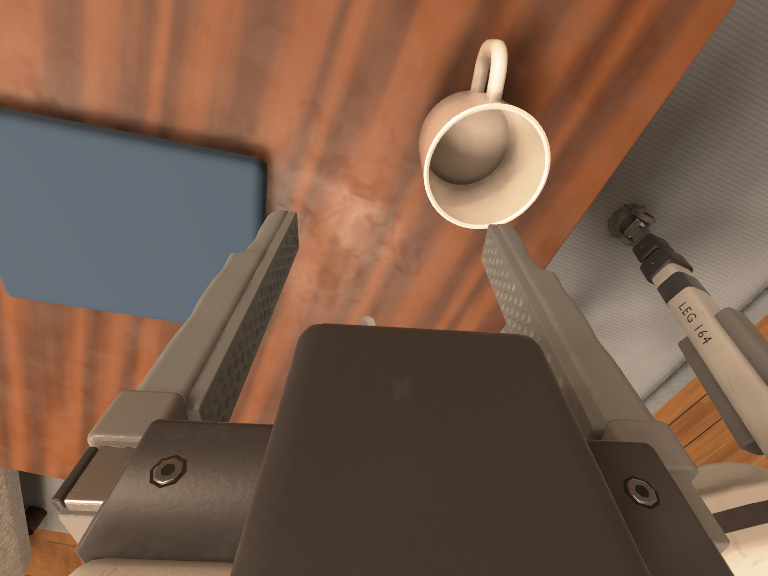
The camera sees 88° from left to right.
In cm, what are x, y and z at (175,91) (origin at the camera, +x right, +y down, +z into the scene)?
(-18.1, -17.1, 34.7)

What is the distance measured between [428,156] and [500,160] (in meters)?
0.12

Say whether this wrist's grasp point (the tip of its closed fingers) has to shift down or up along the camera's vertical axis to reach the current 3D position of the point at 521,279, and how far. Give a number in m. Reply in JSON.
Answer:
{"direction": "down", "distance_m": 0.019}

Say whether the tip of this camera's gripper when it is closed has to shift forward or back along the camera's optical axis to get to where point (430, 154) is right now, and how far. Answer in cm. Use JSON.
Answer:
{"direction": "forward", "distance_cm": 11.3}

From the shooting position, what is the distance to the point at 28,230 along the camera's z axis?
38.6cm

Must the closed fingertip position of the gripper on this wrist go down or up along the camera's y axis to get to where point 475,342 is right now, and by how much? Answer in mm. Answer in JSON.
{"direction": "down", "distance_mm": 29}

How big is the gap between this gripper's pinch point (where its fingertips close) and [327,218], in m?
0.26

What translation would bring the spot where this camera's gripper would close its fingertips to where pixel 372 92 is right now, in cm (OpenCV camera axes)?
(-1.3, -14.8, 17.9)

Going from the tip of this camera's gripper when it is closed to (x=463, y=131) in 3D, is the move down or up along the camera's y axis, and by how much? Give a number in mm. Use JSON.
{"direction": "up", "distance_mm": 118}

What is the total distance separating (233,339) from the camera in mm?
95

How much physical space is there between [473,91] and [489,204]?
0.09 m

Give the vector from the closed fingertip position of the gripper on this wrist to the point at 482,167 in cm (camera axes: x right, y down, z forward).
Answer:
(8.9, -9.1, 20.7)

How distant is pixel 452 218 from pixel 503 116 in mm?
118

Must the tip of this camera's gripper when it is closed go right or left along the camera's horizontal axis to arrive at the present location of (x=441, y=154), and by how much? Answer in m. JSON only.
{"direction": "right", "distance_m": 0.050}

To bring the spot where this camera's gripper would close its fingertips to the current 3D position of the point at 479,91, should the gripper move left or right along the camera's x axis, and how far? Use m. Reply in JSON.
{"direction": "right", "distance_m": 0.074}

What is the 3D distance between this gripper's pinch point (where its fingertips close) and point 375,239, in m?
0.26

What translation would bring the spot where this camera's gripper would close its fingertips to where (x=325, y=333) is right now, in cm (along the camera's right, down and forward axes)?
(-1.0, 2.7, -11.8)

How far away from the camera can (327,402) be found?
40mm

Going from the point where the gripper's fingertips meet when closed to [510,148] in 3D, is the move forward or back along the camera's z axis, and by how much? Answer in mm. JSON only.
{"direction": "forward", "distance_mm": 191}

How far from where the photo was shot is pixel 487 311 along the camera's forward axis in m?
0.47
